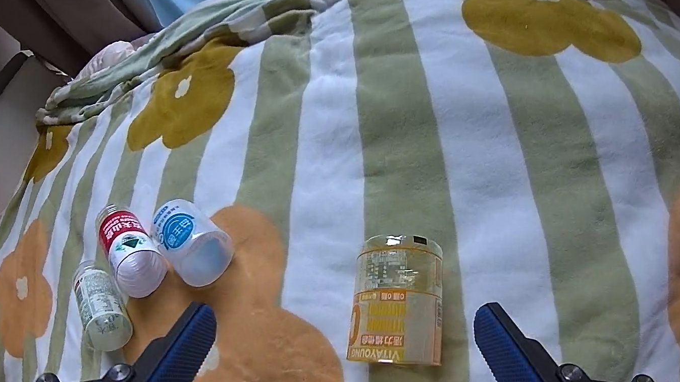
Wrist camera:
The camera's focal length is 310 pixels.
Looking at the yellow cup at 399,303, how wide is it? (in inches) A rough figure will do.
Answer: Something like 2 in.
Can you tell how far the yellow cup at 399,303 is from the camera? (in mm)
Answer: About 174 mm from the camera.
